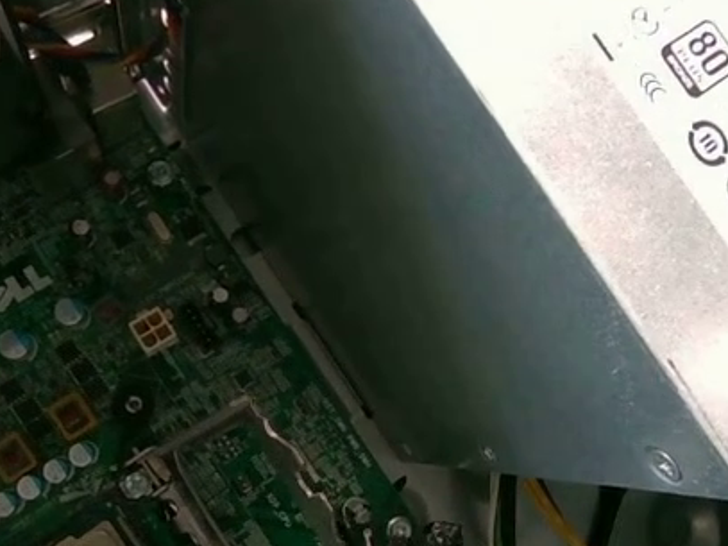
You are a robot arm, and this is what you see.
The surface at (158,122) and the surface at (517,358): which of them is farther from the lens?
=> It's the surface at (158,122).
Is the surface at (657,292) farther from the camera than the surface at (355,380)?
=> No.
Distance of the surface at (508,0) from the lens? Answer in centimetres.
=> Approximately 9.5 cm.
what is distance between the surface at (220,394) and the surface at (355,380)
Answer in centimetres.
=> Close to 4.2 cm.
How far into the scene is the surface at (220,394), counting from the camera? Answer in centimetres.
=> The depth is 21.2 cm.
